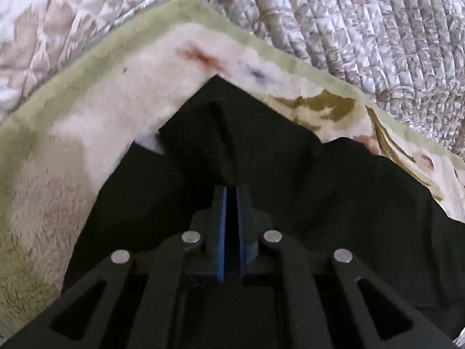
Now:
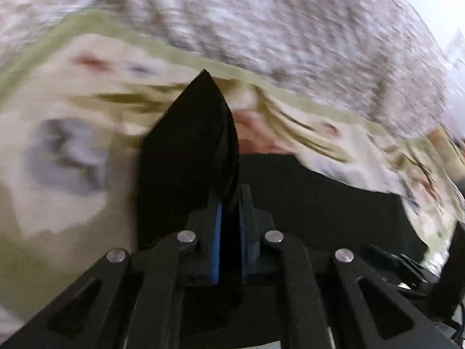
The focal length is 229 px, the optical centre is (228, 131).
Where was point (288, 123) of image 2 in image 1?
[397, 153]
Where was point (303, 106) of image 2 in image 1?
[404, 133]
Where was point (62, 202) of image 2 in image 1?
hidden
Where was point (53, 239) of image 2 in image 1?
hidden
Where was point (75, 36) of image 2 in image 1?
[175, 23]
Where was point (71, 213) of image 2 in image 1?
hidden
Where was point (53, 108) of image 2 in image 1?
[158, 115]
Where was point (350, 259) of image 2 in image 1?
on the gripper
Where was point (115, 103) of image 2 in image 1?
hidden
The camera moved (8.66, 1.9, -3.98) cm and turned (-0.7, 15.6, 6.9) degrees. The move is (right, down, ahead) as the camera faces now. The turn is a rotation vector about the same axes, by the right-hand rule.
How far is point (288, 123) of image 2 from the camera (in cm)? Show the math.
Same point in image 1: (397, 153)
Lens distortion: too large to triangulate
Depth by eye ≈ 43.4 cm
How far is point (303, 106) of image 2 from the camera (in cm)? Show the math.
Same point in image 1: (404, 133)
Lens distortion: too large to triangulate
Depth by eye ≈ 52.9 cm
